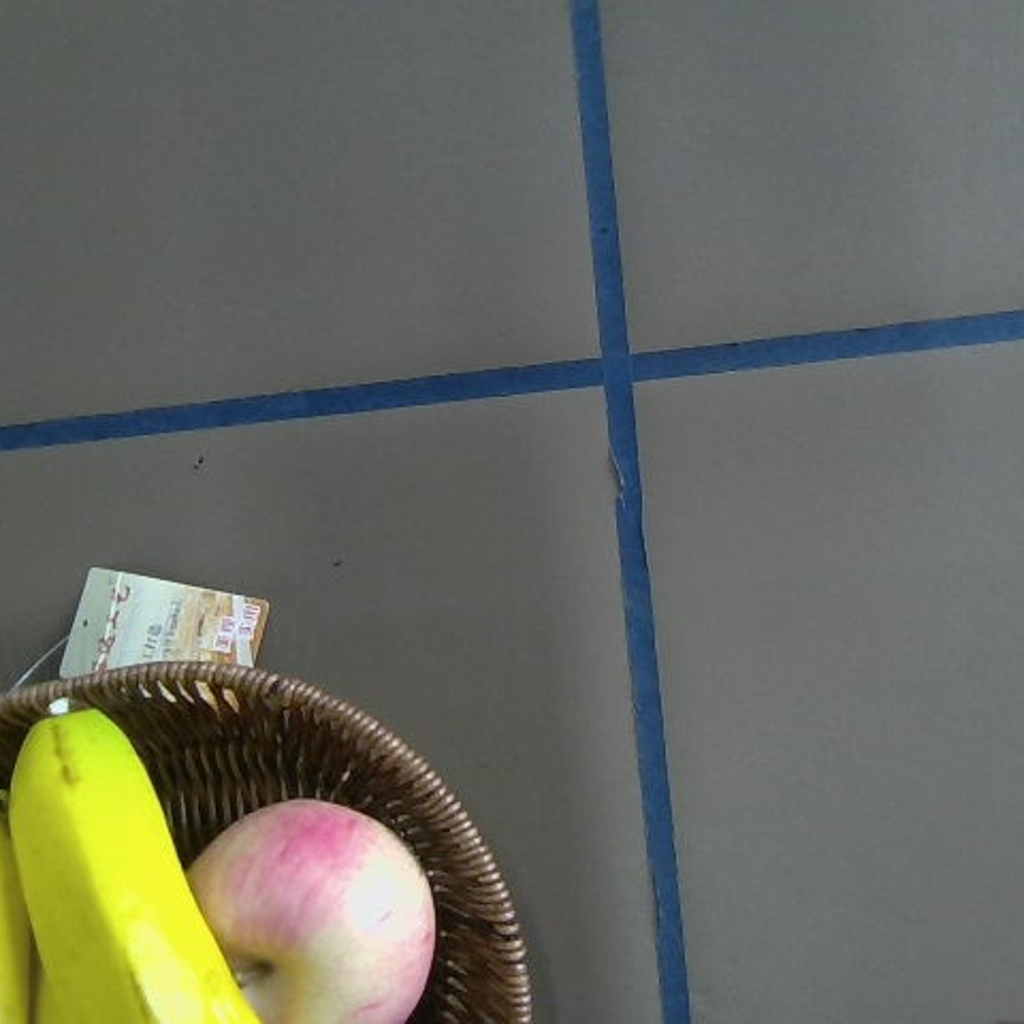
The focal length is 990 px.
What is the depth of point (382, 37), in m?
0.36
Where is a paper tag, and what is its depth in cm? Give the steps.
Pixel: (165, 621)
Endpoints: (72, 620), (254, 657)
Apparent size = sqrt((254 - 72)^2 + (657 - 620)^2) = 186 px
Physical size ≈ 7.2 cm
Depth = focal length * physical size / apparent size = 990 * 7.2 / 186 = 38.3 cm
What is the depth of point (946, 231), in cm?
34.1
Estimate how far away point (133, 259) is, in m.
0.37
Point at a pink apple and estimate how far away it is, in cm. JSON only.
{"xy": [310, 907], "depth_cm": 28.5}
